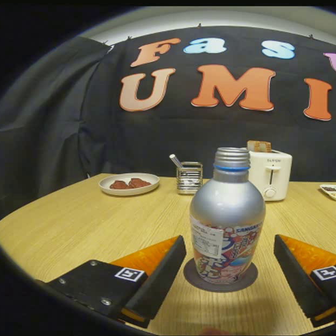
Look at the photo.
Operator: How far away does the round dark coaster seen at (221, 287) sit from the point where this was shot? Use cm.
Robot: roughly 15.1 centimeters
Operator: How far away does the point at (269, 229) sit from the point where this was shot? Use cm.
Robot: roughly 27.9 centimeters
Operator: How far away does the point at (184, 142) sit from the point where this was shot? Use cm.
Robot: roughly 77.9 centimeters
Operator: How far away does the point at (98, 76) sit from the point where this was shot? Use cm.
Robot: roughly 83.7 centimeters
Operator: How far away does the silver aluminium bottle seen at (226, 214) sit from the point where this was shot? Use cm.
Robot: roughly 12.4 centimeters
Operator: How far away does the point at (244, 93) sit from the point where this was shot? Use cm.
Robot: roughly 63.0 centimeters
